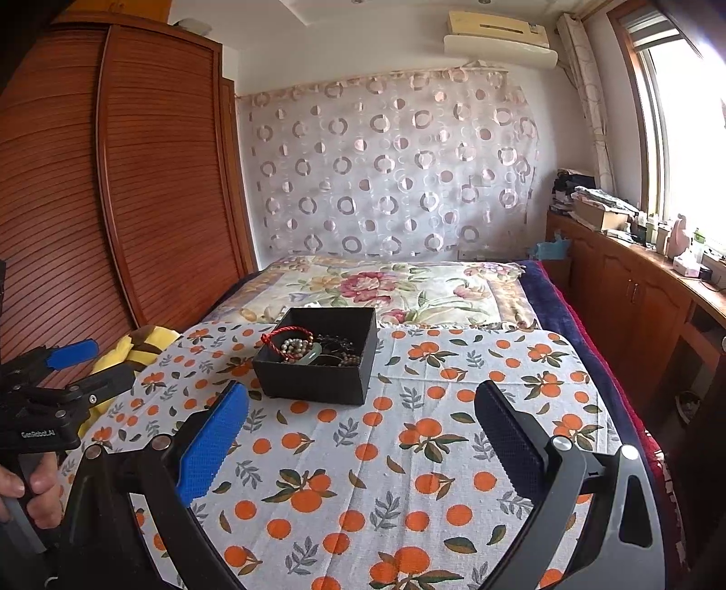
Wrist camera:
Need depth of the point at [129, 267] from the camera.
[A] 1.47 m
[B] 0.72 m
Answer:
B
What depth would a depth sensor at the camera report for the point at [273, 88]?
[A] 1.70 m
[B] 4.85 m
[C] 8.20 m
[D] 2.87 m
Answer:
A
Measure the point at [400, 374] to the point at [497, 267], straight line.
[A] 1.19 m
[B] 0.72 m
[C] 1.99 m
[D] 3.31 m
Answer:
A
Looking at this photo, what's the depth of the point at [179, 204]?
[A] 2.01 m
[B] 4.31 m
[C] 0.93 m
Answer:
C
Determine the distance from the point at [129, 267] to the point at [273, 88].
[A] 1.93 m
[B] 3.11 m
Answer:
A
Please report the distance between the lens and the point at [294, 197].
[A] 0.49 m
[B] 0.80 m
[C] 1.31 m
[D] 2.12 m
Answer:
D
